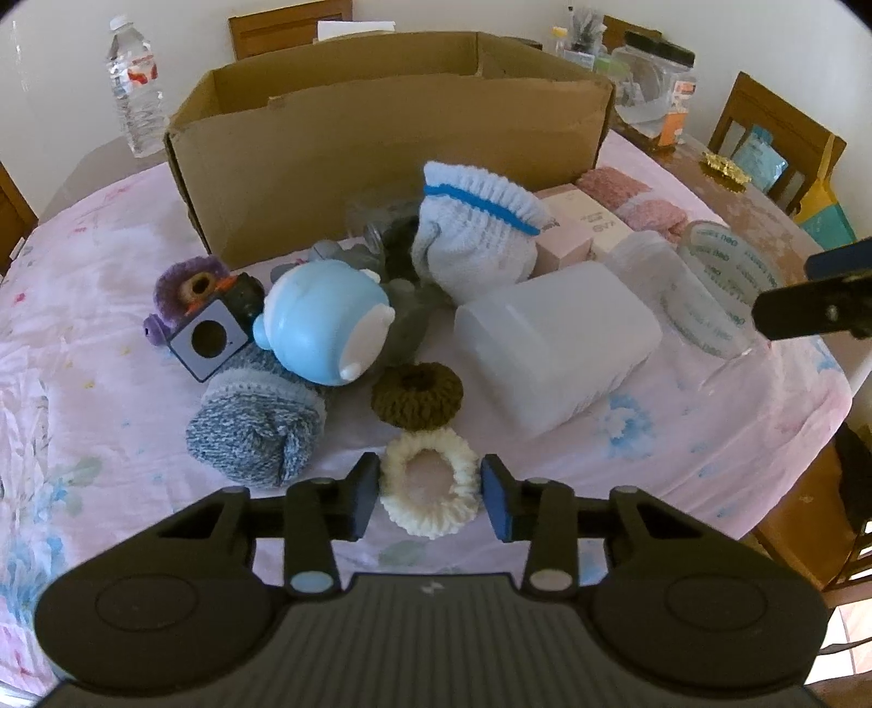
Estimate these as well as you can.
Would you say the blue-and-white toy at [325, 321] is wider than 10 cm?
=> No.
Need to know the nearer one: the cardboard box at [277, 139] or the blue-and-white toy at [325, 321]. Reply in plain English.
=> Between the blue-and-white toy at [325, 321] and the cardboard box at [277, 139], the nearer to the camera turns out to be the blue-and-white toy.
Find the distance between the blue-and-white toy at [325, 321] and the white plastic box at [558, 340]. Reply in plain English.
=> A string stretched from the blue-and-white toy at [325, 321] to the white plastic box at [558, 340] would measure 9.5 cm.
